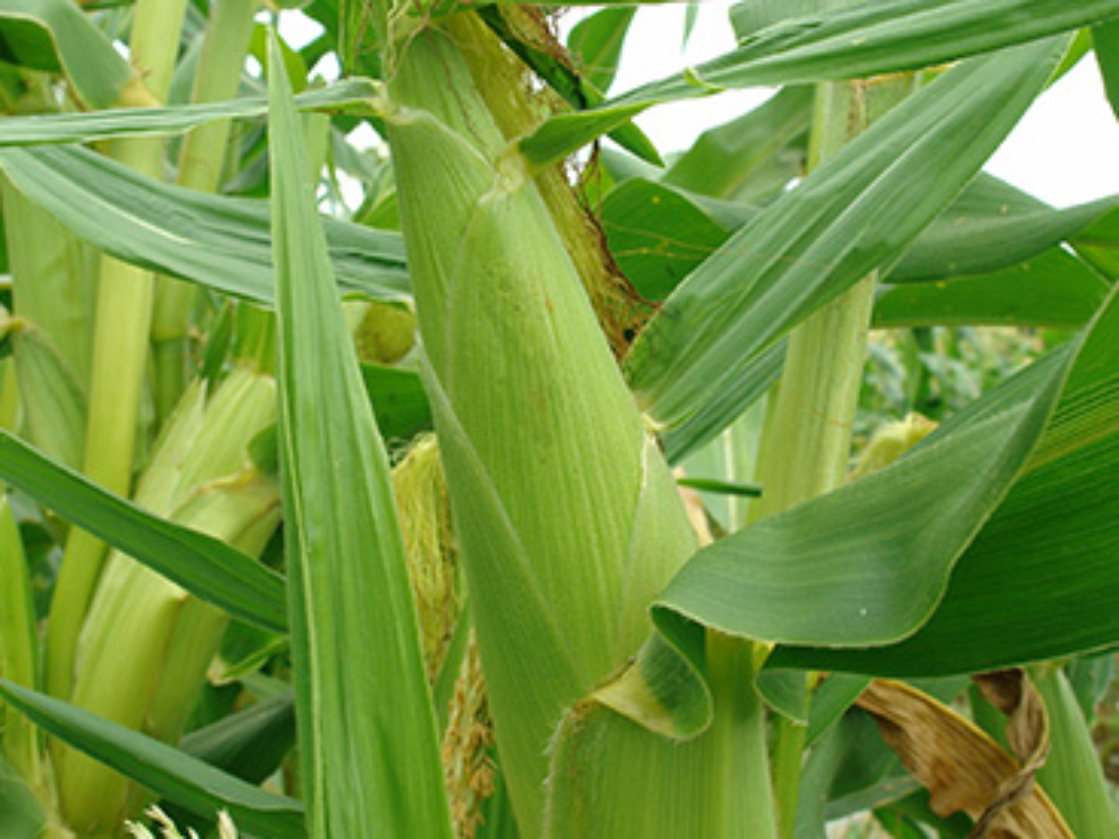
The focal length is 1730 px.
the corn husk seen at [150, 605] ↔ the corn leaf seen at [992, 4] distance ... 0.404 m
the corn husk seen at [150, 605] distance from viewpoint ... 0.654 m
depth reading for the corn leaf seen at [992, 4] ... 0.382 m
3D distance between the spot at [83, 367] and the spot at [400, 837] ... 0.441 m
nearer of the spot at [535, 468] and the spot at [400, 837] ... the spot at [400, 837]
